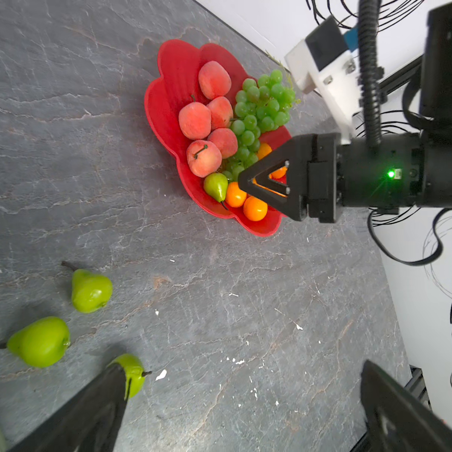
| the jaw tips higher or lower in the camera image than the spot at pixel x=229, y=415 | higher |
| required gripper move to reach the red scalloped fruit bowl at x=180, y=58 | 8 cm left; 12 cm up; 30 cm forward |
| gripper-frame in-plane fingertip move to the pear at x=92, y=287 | 12 cm left; 4 cm down |
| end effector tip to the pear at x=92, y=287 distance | 16 cm |
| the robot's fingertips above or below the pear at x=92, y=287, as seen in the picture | below |
